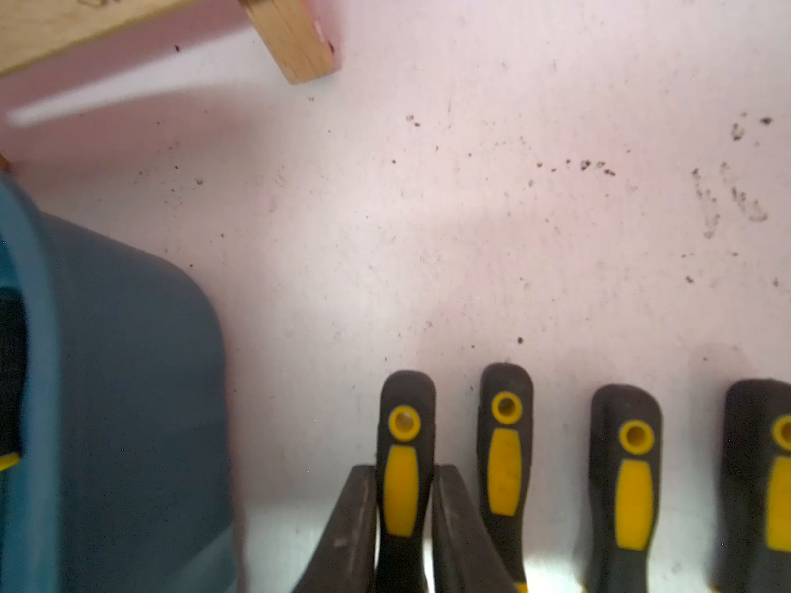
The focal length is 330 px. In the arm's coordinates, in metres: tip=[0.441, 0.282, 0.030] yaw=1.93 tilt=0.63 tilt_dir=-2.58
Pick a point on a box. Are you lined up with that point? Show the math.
Box: at (130, 385)
Where the gripper would land if lowered straight down: (415, 486)
Gap right in the image ≈ -0.069 m
Gap up in the image ≈ 0.027 m
Image right, in the arm's axes = (cos(yaw), sin(yaw)) = (cos(1.93), sin(1.93)) = (-0.352, 0.936)
Image up, in the arm's axes = (-sin(yaw), cos(yaw)) = (-0.936, -0.352)
Move = gap right * image right + gap up * image up = -0.069 * (-0.352, 0.936) + 0.027 * (-0.936, -0.352) = (-0.001, -0.074) m
Goal = tip + move = (0.441, 0.282) + (-0.001, -0.074) = (0.440, 0.208) m
Distance to move = sqrt((-0.001)^2 + (-0.074)^2) = 0.074 m
Lined up (within 0.02 m)? 0.074 >= 0.02, so no
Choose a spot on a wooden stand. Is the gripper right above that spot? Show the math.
Wooden stand: at (291, 42)
Where the gripper would land if lowered straight down: (415, 486)
Gap right in the image ≈ -0.044 m
Gap up in the image ≈ 0.135 m
Image right, in the arm's axes = (cos(yaw), sin(yaw)) = (cos(1.93), sin(1.93)) = (-0.352, 0.936)
Image up, in the arm's axes = (-sin(yaw), cos(yaw)) = (-0.936, -0.352)
Move = gap right * image right + gap up * image up = -0.044 * (-0.352, 0.936) + 0.135 * (-0.936, -0.352) = (-0.111, -0.089) m
Goal = tip + move = (0.441, 0.282) + (-0.111, -0.089) = (0.330, 0.193) m
Distance to move = sqrt((-0.111)^2 + (-0.089)^2) = 0.142 m
Lined up (within 0.02 m)? 0.142 >= 0.02, so no
